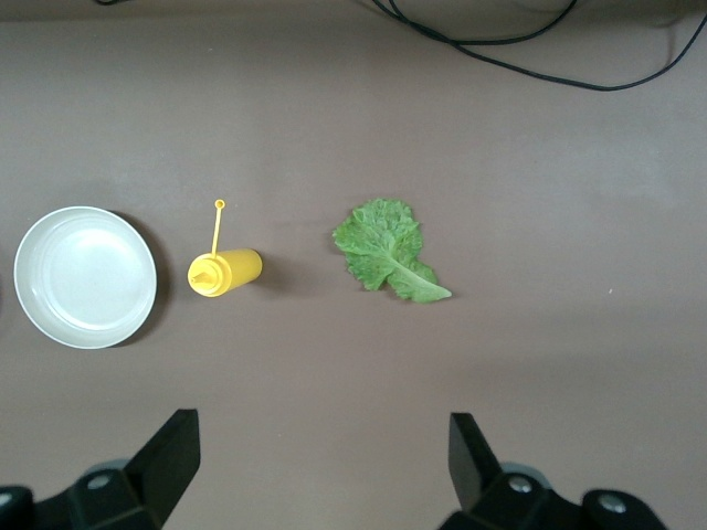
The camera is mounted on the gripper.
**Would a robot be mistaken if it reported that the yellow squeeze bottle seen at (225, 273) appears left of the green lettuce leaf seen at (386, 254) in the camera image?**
No.

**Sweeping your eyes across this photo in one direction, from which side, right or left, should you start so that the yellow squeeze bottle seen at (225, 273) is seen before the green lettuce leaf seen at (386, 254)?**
Left.

